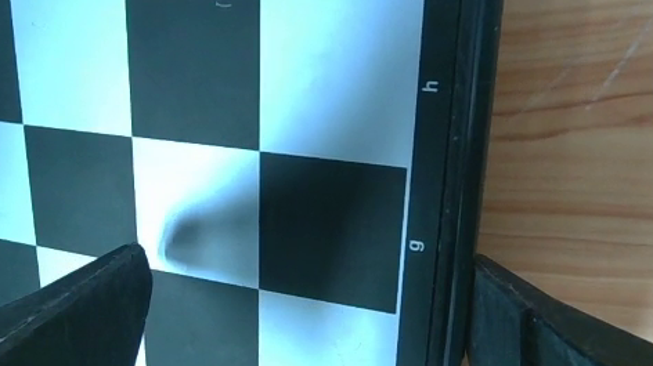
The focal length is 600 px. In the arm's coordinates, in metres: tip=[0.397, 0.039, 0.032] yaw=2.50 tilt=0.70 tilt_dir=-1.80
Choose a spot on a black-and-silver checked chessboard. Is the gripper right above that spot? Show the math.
Black-and-silver checked chessboard: pixel (2, 130)
Spot straight below the gripper: (305, 257)
Offset right in the picture ~ -0.092 m
Offset up in the picture ~ 0.030 m
Picture right, in the arm's axes = (cos(yaw), sin(yaw)) = (cos(2.50), sin(2.50)) = (-0.801, 0.598)
Picture up, in the arm's axes = (-sin(yaw), cos(yaw)) = (-0.598, -0.801)
Move = offset right * picture right + offset up * picture up = -0.092 * (-0.801, 0.598) + 0.030 * (-0.598, -0.801) = (0.056, -0.079) m
Target = tip + move = (0.397, 0.039) + (0.056, -0.079) = (0.453, -0.040) m
Length of the move = sqrt(0.056**2 + (-0.079)**2) = 0.097 m
Lined up (within 0.02 m)? 0.097 >= 0.02, so no
